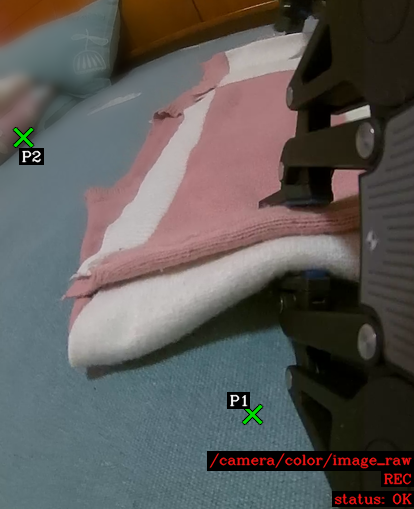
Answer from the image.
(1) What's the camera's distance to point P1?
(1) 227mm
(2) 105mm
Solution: 2
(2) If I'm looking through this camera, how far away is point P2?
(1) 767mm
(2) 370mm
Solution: 1
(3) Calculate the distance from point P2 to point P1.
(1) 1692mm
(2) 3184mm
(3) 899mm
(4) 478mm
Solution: 3
